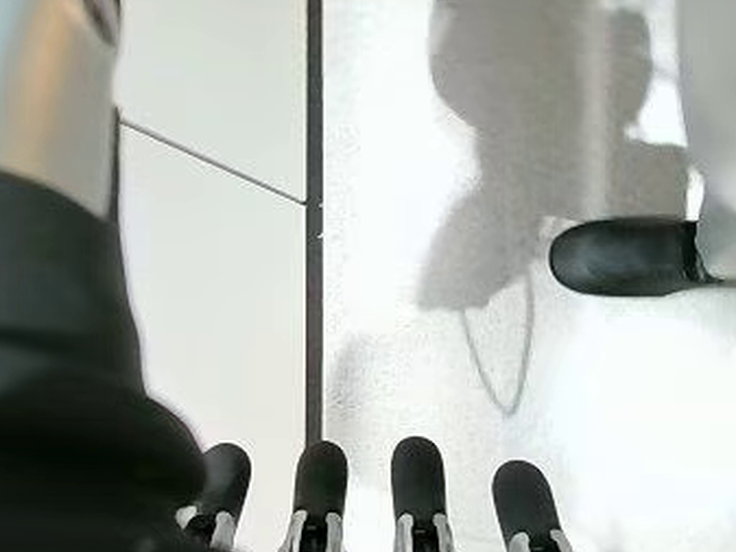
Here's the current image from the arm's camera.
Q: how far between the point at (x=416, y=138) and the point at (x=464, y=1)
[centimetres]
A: Just about 11.3 cm.
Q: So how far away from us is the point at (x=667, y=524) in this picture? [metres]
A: About 0.548 m from the camera.
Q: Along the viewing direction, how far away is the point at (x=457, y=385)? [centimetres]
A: 56.9 cm.
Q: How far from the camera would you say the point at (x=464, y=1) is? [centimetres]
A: I'd say 58.2 cm.
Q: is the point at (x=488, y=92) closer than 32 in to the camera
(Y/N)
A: Y
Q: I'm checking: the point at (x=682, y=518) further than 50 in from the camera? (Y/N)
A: N
